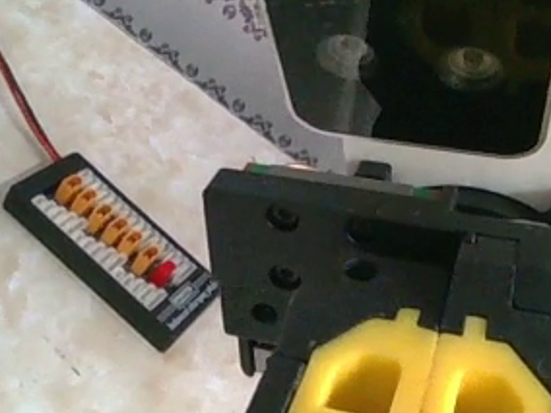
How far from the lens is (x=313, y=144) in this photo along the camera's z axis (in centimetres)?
77.9

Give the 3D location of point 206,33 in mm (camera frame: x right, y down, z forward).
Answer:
(-68, -172, 759)

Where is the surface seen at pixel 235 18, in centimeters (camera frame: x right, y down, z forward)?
(-3.8, -18.4, 74.2)

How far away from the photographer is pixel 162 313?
487 mm

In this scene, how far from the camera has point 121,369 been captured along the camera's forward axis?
0.466m

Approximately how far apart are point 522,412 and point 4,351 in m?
0.375

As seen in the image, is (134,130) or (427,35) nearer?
(427,35)

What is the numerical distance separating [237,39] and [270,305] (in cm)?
61.7

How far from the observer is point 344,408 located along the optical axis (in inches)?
4.95

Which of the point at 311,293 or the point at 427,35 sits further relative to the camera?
the point at 311,293

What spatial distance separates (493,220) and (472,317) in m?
0.022

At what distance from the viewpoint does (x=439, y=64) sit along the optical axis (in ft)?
0.351

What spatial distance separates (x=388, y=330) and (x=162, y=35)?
0.690 metres

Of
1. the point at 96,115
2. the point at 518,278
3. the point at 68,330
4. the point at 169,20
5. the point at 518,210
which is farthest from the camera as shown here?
the point at 169,20

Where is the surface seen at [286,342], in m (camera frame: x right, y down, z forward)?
(0.002, 0.023, 0.129)

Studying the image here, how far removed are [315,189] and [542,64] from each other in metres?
0.057

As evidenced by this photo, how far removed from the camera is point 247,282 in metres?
0.162

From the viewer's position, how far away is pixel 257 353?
0.186 m

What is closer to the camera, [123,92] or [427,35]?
[427,35]

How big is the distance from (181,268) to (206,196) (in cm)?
37.7

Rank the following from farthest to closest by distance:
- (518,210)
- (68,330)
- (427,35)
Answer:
1. (68,330)
2. (518,210)
3. (427,35)

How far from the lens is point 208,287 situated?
522 millimetres

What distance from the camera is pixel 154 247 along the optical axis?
1.679 feet
